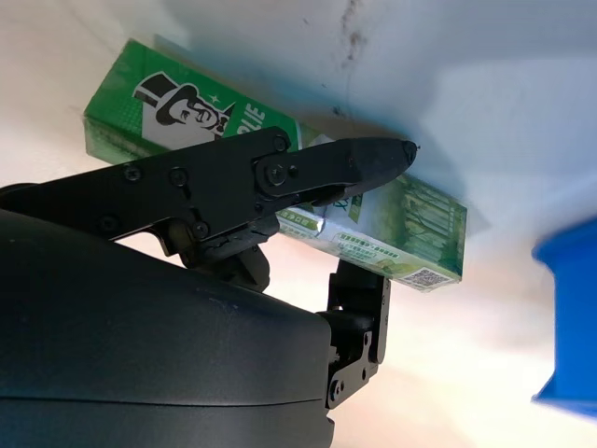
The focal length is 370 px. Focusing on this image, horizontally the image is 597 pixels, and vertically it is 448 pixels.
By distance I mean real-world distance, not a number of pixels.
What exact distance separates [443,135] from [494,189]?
4.0 centimetres

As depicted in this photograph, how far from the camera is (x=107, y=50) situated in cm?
13.6

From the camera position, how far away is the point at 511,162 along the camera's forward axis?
14.3 cm

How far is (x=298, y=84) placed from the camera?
13.2cm

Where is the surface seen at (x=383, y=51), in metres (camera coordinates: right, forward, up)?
(0.024, 0.114, 0.054)

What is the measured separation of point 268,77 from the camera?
131 millimetres

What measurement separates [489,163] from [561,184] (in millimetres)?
31

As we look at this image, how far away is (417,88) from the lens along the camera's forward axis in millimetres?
123

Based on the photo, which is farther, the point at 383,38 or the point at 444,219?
the point at 444,219

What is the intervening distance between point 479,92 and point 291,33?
0.211 feet

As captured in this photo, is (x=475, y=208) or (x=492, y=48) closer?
(x=492, y=48)

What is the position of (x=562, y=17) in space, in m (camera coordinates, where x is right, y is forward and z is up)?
(0.069, 0.098, 0.056)

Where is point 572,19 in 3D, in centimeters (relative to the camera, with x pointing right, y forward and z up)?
(7.1, 9.8, 5.5)

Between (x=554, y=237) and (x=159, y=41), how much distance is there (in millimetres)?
192

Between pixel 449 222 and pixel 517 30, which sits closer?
pixel 517 30

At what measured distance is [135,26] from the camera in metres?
0.125

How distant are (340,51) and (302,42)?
12mm

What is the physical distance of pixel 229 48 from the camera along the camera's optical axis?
0.408 feet

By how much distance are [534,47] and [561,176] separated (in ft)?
0.200

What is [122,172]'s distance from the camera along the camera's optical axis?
0.074m

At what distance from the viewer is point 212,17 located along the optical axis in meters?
0.116
